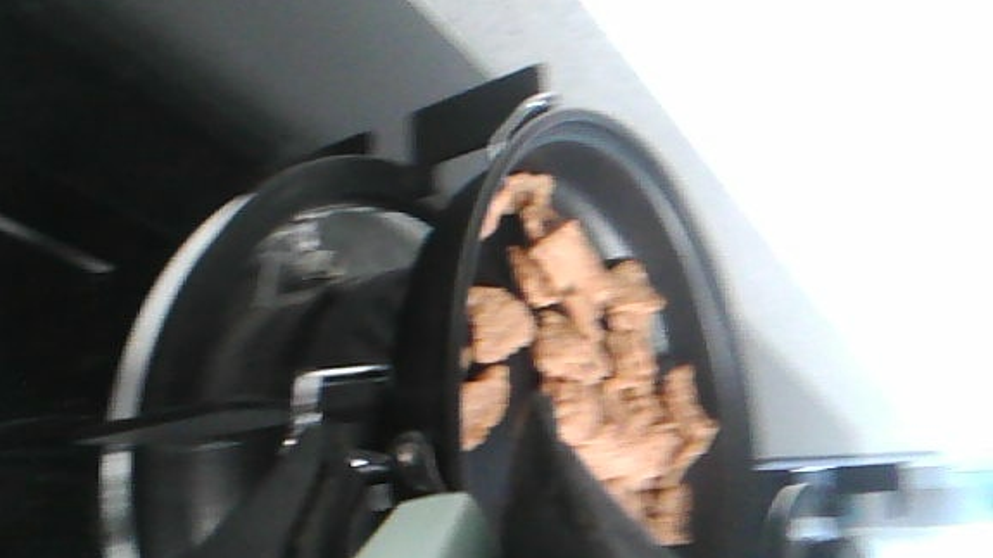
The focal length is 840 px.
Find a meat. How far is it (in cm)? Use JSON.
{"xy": [499, 320], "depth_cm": 21.5}
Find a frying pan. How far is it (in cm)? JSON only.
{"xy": [615, 187], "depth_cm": 25.4}
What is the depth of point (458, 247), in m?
0.176
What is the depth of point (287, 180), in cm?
24.1
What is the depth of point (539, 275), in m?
0.231
